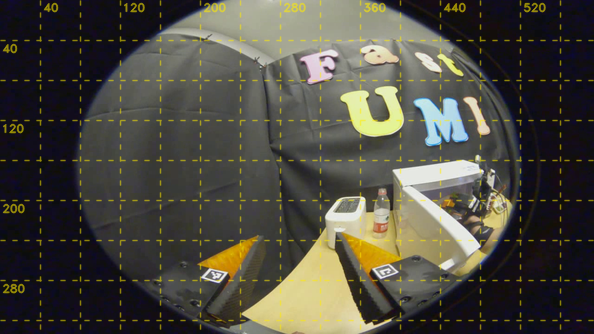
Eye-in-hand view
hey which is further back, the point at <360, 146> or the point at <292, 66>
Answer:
The point at <292, 66> is further away.
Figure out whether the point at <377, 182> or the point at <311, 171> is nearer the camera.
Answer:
The point at <377, 182>, I think.
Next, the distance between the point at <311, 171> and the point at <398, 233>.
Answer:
Approximately 625 mm.
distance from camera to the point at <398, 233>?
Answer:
Around 413 mm.
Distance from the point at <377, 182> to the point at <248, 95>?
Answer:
1010 mm
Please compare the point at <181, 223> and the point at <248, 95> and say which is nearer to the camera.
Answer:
The point at <181, 223> is closest.
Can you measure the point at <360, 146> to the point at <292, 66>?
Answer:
Somewhere around 887 mm.
